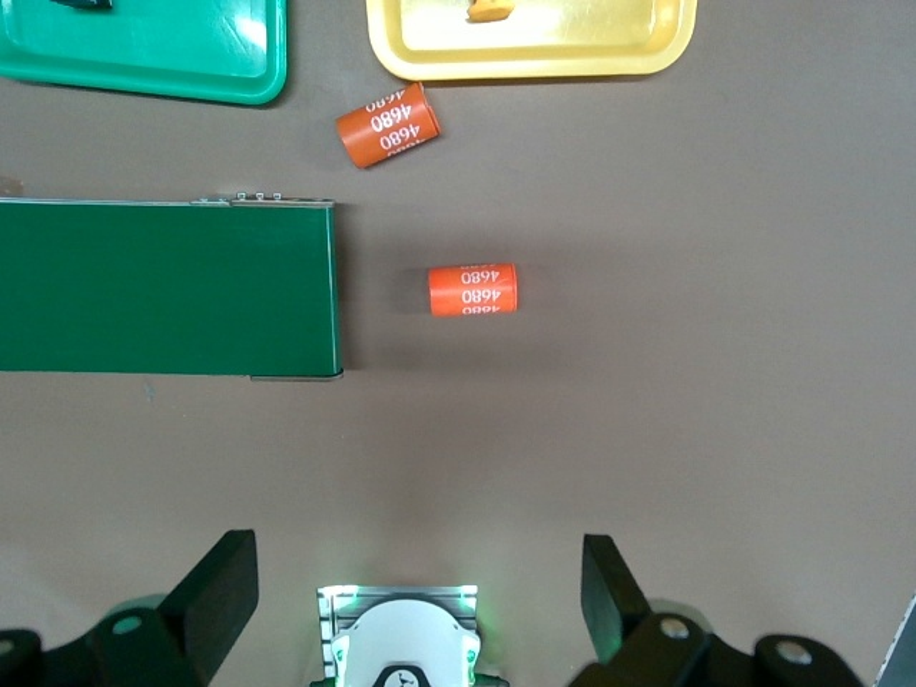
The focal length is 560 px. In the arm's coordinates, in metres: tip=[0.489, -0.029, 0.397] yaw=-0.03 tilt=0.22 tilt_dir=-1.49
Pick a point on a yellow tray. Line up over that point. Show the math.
Yellow tray: at (424, 39)
Where the gripper would land: (435, 277)
Gap right in the picture: about -0.004 m
Gap up in the picture: about 0.202 m
Picture right, in the arm's axes = (cos(yaw), sin(yaw)) = (cos(-0.03), sin(-0.03)) = (1.000, -0.030)
Picture up, in the arm's axes = (-sin(yaw), cos(yaw)) = (0.030, 1.000)
Move = gap right * picture right + gap up * picture up = -0.004 * (1.000, -0.030) + 0.202 * (0.030, 1.000) = (0.002, 0.202) m
Goal = tip + move = (0.489, -0.029) + (0.002, 0.202) = (0.491, 0.173) m
Length of the move = sqrt(0.002^2 + 0.202^2) = 0.202 m
Lined up already (within 0.02 m)? 0.202 >= 0.02, so no
